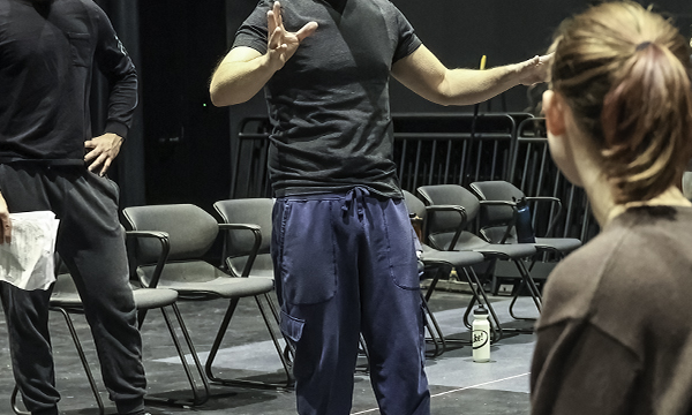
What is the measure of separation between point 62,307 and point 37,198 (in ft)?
3.34

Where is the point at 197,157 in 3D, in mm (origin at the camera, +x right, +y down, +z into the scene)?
(-1124, -379, 11577)

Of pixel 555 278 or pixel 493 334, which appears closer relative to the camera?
pixel 555 278

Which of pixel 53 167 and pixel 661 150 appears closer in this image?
pixel 661 150

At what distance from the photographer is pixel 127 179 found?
11059 millimetres

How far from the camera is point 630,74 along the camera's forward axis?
1.46 meters

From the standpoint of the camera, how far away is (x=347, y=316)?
353 centimetres

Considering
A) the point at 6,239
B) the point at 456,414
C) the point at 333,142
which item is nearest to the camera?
the point at 333,142

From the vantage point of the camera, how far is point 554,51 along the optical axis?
5.03 feet

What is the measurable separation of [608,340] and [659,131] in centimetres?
24

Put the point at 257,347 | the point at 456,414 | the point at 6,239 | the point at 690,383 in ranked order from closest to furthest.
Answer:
the point at 690,383, the point at 6,239, the point at 456,414, the point at 257,347

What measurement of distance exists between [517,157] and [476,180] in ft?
1.02

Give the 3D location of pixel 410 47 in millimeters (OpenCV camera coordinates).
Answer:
(162, -399, 3711)

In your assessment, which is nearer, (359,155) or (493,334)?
(359,155)

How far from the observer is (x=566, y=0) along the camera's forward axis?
9.50 m

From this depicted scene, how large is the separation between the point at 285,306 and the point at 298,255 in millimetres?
137

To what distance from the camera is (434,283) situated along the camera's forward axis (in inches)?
261

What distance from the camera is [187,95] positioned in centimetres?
1152

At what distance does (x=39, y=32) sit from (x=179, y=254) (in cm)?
176

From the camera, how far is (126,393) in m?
4.74

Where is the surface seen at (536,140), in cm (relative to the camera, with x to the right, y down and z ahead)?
(123, -44, 948)

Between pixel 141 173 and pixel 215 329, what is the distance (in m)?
3.56

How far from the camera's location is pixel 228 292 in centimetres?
588
